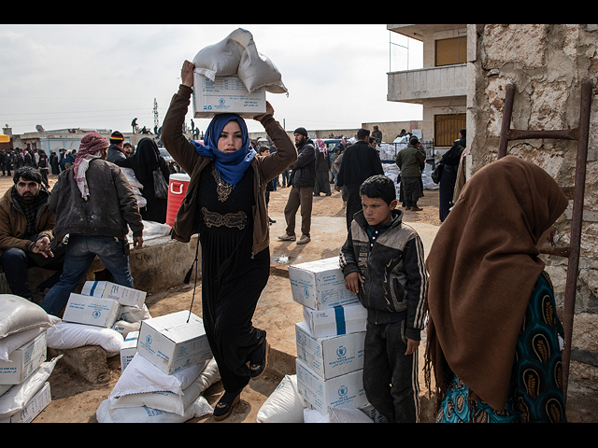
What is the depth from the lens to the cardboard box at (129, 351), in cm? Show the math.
Edges: (138, 331), (121, 369)
Physical size across the view ~ 30.8 cm
Size in the image = sqrt((138 - 121)**2 + (369 - 331)**2) = 42 px
Focal length ~ 430 px
Distance = focal length * physical size / size in the image = 430 * 30.8 / 42 = 315.3 cm
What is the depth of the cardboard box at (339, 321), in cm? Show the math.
Edges: (304, 319), (367, 314)
Physical size across the view ~ 35.8 cm
Size in the image = sqrt((367 - 304)**2 + (319 - 314)**2) = 63 px
Distance = focal length * physical size / size in the image = 430 * 35.8 / 63 = 244.3 cm
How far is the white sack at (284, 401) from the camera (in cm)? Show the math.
Edges: (260, 406), (307, 406)
Physical size across the view ~ 28.9 cm
Size in the image = 307 - 260 = 47 px
Distance = focal length * physical size / size in the image = 430 * 28.9 / 47 = 264.4 cm
